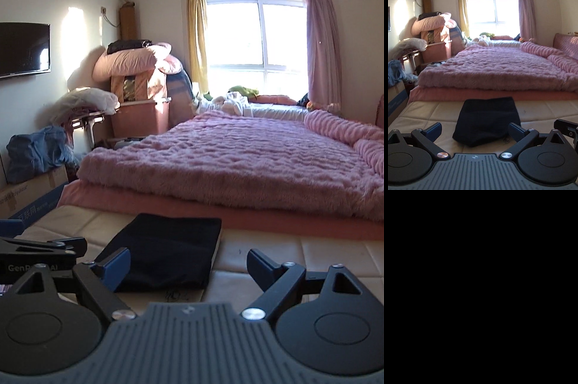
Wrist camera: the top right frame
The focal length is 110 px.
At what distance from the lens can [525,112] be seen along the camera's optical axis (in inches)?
19.06

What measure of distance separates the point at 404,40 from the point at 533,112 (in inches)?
75.63

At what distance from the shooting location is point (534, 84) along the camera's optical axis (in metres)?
0.605

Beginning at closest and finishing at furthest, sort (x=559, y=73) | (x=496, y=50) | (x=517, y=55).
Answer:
(x=559, y=73) < (x=517, y=55) < (x=496, y=50)

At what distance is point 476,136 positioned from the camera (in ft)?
1.149

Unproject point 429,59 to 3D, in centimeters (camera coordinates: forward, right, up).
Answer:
(194.0, -106.2, 73.4)

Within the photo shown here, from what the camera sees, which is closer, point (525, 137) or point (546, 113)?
point (525, 137)

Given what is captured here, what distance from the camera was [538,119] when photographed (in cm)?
43.9

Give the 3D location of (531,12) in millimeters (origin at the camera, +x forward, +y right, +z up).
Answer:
(1763, 1146, 1870)

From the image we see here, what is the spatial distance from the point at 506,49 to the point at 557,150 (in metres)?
2.078

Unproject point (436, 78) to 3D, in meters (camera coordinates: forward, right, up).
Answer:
(0.639, -0.294, 0.105)

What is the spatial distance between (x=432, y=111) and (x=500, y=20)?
2.773 meters

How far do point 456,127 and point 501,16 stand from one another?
2.872 m

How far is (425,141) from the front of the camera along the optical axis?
6.9 cm

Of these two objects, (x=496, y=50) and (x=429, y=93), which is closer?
(x=429, y=93)

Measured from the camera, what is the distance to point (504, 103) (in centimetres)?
49.3

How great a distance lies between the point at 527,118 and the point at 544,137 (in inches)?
15.87

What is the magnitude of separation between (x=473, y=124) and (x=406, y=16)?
228.0cm

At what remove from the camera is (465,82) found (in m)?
0.630

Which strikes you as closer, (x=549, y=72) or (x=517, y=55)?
(x=549, y=72)

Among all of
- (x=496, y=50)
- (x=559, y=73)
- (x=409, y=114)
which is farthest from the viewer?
(x=496, y=50)

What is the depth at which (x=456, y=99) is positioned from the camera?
0.612 metres

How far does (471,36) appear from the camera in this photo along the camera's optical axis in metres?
2.451
